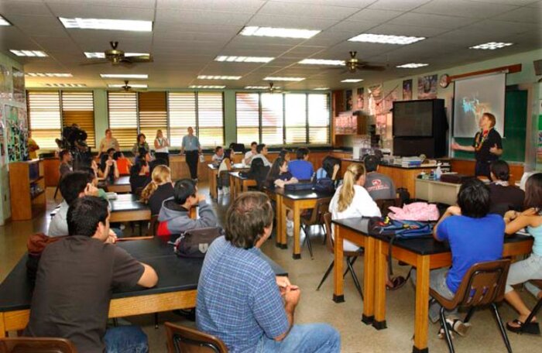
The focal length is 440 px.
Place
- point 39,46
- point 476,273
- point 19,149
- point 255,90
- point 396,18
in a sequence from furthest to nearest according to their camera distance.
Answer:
point 255,90 → point 19,149 → point 39,46 → point 396,18 → point 476,273

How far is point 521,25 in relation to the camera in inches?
230

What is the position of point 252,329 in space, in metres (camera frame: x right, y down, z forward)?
(-0.08, 0.64, 1.83)

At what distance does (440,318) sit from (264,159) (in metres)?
5.83

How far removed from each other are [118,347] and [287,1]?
147 inches

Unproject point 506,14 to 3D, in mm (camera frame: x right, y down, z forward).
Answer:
(2819, -1940, 5266)

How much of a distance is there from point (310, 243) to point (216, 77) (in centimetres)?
669

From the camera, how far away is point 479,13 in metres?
5.22

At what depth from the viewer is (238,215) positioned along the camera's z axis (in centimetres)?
188

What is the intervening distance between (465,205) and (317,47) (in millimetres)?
4956

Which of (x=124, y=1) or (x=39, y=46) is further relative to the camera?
(x=39, y=46)

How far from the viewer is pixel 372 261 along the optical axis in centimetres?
329

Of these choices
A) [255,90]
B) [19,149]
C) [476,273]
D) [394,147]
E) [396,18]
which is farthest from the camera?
[255,90]

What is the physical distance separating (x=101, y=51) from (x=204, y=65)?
7.31 feet

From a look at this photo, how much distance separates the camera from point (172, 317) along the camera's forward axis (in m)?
3.49

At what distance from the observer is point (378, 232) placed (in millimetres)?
3176

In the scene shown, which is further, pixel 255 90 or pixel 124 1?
pixel 255 90

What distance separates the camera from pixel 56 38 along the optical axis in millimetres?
6301

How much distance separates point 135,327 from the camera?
7.59 feet

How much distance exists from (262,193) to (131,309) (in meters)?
0.87

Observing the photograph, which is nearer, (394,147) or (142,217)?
(142,217)

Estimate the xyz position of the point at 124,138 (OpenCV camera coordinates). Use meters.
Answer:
(-4.53, -1.18, 13.59)

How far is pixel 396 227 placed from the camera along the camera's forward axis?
3.20 meters
